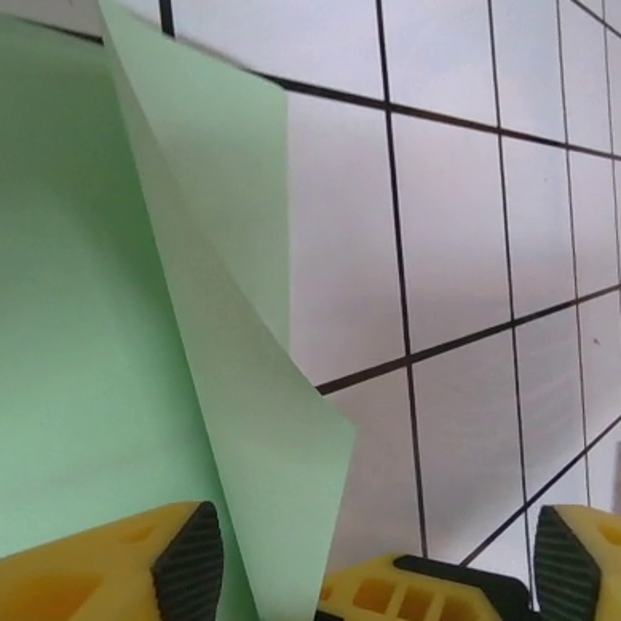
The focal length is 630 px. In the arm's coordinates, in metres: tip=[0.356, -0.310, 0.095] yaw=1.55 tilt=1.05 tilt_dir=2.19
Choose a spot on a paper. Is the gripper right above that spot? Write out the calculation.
Paper: pixel (58, 414)
Going straight down, the gripper lands at: (73, 469)
Offset right in the image ≈ -0.004 m
Offset up in the image ≈ 0.013 m
Image right, in the arm's axes = (cos(yaw), sin(yaw)) = (cos(1.55), sin(1.55)) = (0.021, 1.000)
Image up, in the arm's axes = (-sin(yaw), cos(yaw)) = (-1.000, 0.021)
Move = offset right × image right + offset up × image up = -0.004 × (0.021, 1.000) + 0.013 × (-1.000, 0.021) = (-0.013, -0.004) m
New position = tip + move = (0.356, -0.310) + (-0.013, -0.004) = (0.343, -0.314) m
Distance to move = √((-0.013)² + (-0.004)²) = 0.014 m
Lined up (within 0.02 m)? 0.014 < 0.02, so yes
